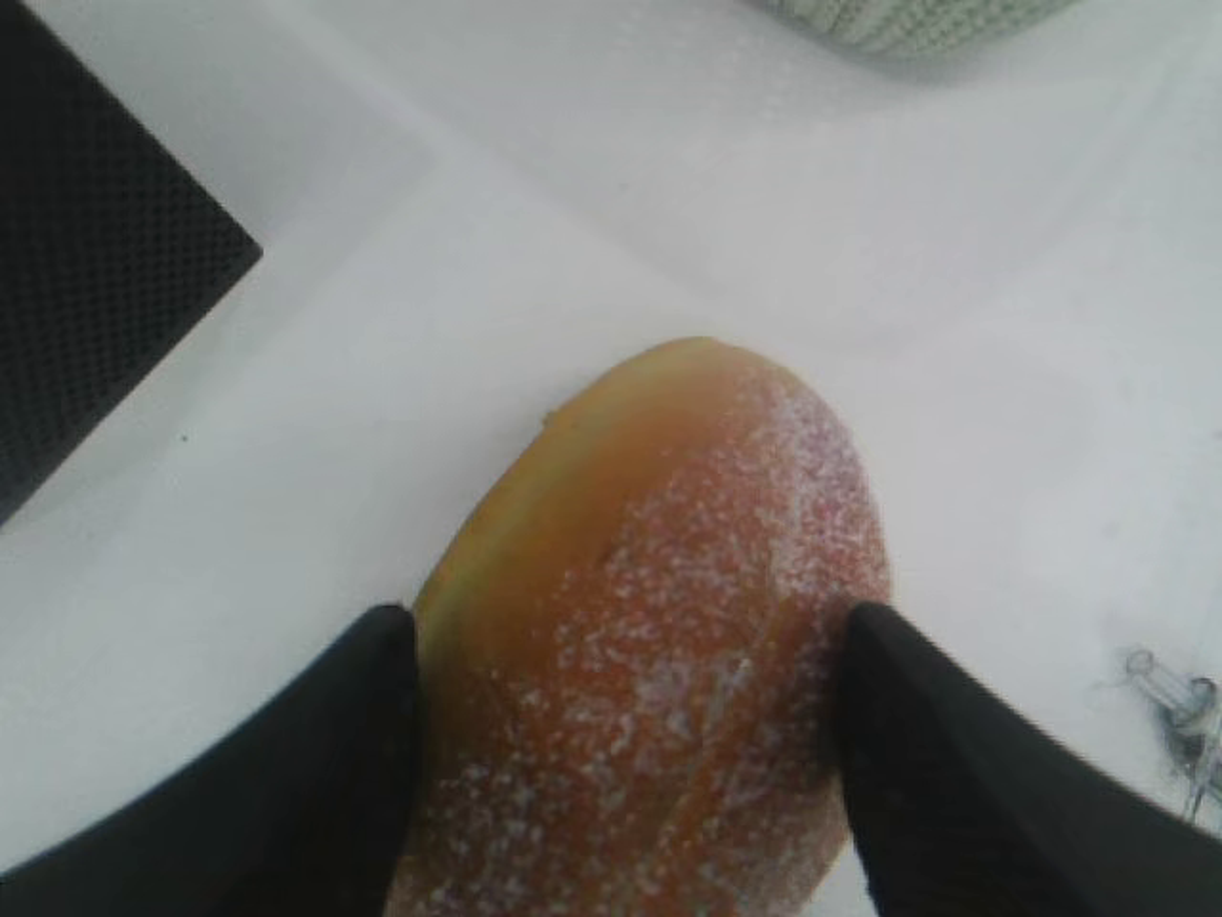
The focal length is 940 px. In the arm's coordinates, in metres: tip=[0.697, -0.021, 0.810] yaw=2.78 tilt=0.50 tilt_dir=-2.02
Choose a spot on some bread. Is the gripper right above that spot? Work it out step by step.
Bread: pixel (667, 610)
Going straight down, the gripper lands at: (630, 675)
Offset right in the picture ≈ 0.003 m
Offset up in the picture ≈ 0.009 m
Picture right, in the arm's axes = (cos(yaw), sin(yaw)) = (cos(2.78), sin(2.78)) = (-0.935, 0.354)
Picture up, in the arm's axes = (-sin(yaw), cos(yaw)) = (-0.354, -0.935)
Move = offset right × picture right + offset up × picture up = 0.003 × (-0.935, 0.354) + 0.009 × (-0.354, -0.935) = (-0.006, -0.007) m
Goal = tip + move = (0.697, -0.021) + (-0.006, -0.007) = (0.691, -0.028) m
Distance to move = √((-0.006)² + (-0.007)²) = 0.009 m
Lined up (within 0.02 m)? 0.009 < 0.02, so yes
